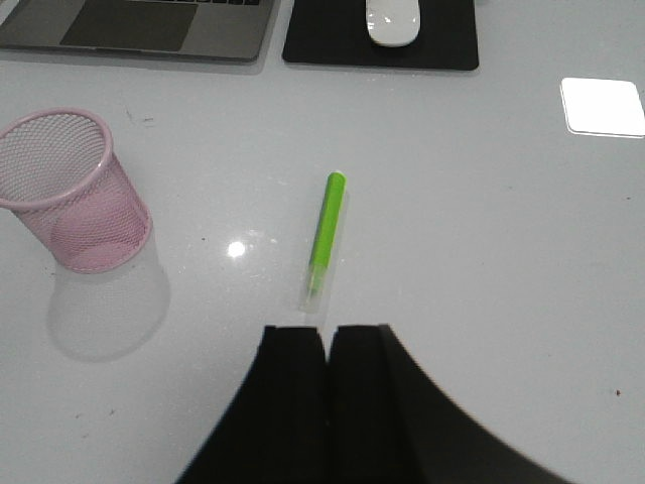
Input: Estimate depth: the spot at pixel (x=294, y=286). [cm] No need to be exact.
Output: 39 cm
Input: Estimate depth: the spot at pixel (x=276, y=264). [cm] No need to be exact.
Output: 40 cm
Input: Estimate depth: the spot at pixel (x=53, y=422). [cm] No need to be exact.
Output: 34 cm
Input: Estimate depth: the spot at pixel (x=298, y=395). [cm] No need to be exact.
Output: 9 cm
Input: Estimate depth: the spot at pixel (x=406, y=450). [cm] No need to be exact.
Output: 8 cm
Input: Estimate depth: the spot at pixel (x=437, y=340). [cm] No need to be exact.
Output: 36 cm
